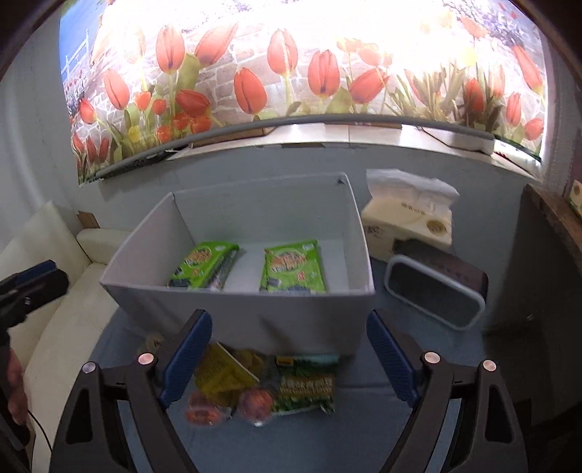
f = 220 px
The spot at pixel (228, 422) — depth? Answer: about 18.1 cm
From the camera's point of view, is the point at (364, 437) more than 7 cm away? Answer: yep
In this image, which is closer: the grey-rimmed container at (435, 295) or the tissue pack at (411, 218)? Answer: the grey-rimmed container
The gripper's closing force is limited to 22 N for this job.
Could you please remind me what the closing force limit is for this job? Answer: The closing force limit is 22 N.
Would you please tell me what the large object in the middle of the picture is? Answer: It is an open, pale grey rectangular bin.
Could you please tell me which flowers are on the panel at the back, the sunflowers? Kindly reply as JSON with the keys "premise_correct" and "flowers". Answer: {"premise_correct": false, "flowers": "tulips"}
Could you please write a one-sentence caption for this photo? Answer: A gripper with blue pads hovers over a table holding a pale bin and various small items, with a floral panel behind.
